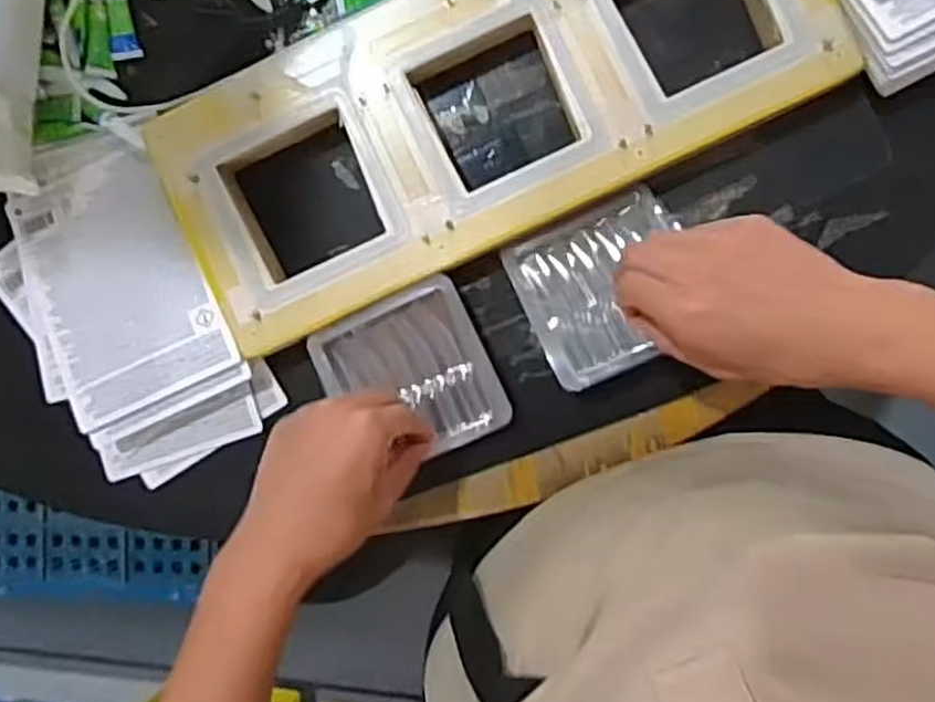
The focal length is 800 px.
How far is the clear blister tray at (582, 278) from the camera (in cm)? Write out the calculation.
Edge pixels: (519, 301), (680, 225)
Actual size ≈ 11.1 cm
Apparent size = sqrt((680 - 519)^2 + (301 - 225)^2) = 178 px
Distance from the camera = focal length * actual size / apparent size = 800 * 11.1 / 178 = 49.9 cm
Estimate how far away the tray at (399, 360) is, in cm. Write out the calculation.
Edge pixels: (377, 302), (449, 452)
Actual size ≈ 10.6 cm
Apparent size = sqrt((449 - 377)^2 + (452 - 302)^2) = 166 px
Distance from the camera = focal length * actual size / apparent size = 800 * 10.6 / 166 = 51.1 cm
